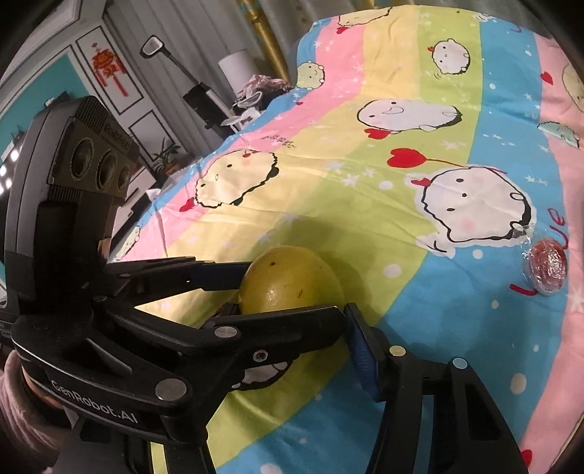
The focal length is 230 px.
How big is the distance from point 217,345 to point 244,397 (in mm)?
79

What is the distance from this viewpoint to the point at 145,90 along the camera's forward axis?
1485 mm

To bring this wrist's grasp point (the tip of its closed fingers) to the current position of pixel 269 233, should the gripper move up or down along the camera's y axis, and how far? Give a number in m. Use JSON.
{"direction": "up", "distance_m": 0.050}

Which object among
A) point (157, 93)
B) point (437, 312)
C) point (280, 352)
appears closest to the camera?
point (280, 352)

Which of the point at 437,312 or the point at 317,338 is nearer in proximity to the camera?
the point at 317,338

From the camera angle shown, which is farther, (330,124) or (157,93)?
(157,93)

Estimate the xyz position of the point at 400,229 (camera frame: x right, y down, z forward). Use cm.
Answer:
(7.8, -1.4, 14.6)

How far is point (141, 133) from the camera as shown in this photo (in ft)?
5.480

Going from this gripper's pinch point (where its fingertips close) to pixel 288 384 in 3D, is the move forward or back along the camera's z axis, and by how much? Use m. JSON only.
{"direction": "back", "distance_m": 0.019}

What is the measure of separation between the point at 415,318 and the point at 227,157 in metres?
0.357

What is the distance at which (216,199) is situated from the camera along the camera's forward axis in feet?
0.917

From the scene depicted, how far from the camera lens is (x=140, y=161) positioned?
5.785 ft

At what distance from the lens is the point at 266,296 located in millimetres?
99

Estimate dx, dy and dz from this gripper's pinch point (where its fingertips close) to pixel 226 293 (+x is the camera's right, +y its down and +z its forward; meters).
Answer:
(-0.052, -0.001, 0.043)

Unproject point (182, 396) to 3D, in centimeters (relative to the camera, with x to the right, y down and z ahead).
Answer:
(-2.2, 3.0, 3.5)

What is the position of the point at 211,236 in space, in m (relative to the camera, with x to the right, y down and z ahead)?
(-0.086, -0.014, 0.235)

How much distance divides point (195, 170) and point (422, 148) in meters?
0.370

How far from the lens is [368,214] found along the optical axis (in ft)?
0.548

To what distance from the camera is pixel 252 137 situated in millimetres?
374

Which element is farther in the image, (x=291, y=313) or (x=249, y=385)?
(x=249, y=385)

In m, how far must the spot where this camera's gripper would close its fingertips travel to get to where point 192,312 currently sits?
0.095

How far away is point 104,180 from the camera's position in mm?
80

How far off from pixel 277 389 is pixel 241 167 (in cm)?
28.6

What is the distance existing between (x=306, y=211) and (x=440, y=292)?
0.130 meters

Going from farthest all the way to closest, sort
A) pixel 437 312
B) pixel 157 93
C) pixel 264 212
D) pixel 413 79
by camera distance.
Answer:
pixel 157 93 → pixel 413 79 → pixel 264 212 → pixel 437 312

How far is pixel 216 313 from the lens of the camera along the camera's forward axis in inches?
6.18

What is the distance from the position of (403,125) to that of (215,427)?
1.175 ft
